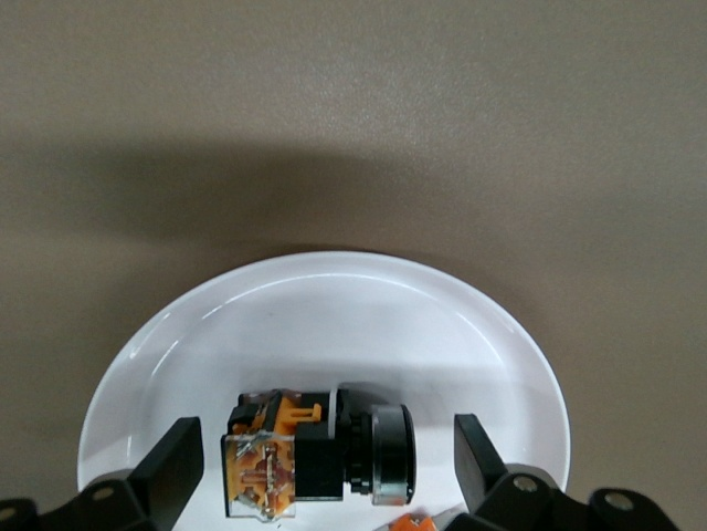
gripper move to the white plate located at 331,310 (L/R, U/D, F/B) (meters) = 0.002 right; 0.044 up; 0.001 back
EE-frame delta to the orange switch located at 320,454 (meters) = 0.001 left; 0.002 down; 0.019 back
